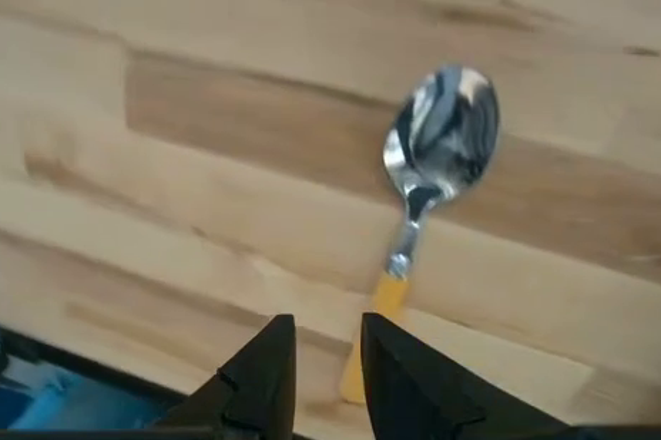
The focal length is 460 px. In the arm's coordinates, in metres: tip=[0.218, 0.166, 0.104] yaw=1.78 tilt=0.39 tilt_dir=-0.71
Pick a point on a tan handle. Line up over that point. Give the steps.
Tan handle: pixel (392, 286)
Going straight down, the gripper lands at: (393, 164)
Gap right in the picture ≈ 0.008 m
Gap up in the picture ≈ -0.065 m
Picture right, in the arm's axes = (cos(yaw), sin(yaw)) = (cos(1.78), sin(1.78)) = (-0.208, 0.978)
Picture up, in the arm's axes = (-sin(yaw), cos(yaw)) = (-0.978, -0.208)
Move = gap right × picture right + gap up × picture up = 0.008 × (-0.208, 0.978) + (-0.065) × (-0.978, -0.208) = (0.062, 0.021) m
New position = tip + move = (0.218, 0.166) + (0.062, 0.021) = (0.280, 0.187) m
Distance to move = √(0.062² + 0.021²) = 0.065 m
Lined up already (within 0.02 m)? 0.065 ≥ 0.02, so no
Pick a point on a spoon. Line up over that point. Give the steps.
Spoon: pixel (440, 140)
Going straight down, the gripper lands at: (393, 164)
Gap right in the picture ≈ 0.017 m
Gap up in the picture ≈ 0.013 m
Picture right, in the arm's axes = (cos(yaw), sin(yaw)) = (cos(1.78), sin(1.78)) = (-0.208, 0.978)
Picture up, in the arm's axes = (-sin(yaw), cos(yaw)) = (-0.978, -0.208)
Move = gap right × picture right + gap up × picture up = 0.017 × (-0.208, 0.978) + 0.013 × (-0.978, -0.208) = (-0.016, 0.014) m
New position = tip + move = (0.218, 0.166) + (-0.016, 0.014) = (0.202, 0.180) m
Distance to move = √((-0.016)² + 0.014²) = 0.021 m
Lined up already (within 0.02 m)? 0.021 ≥ 0.02, so no
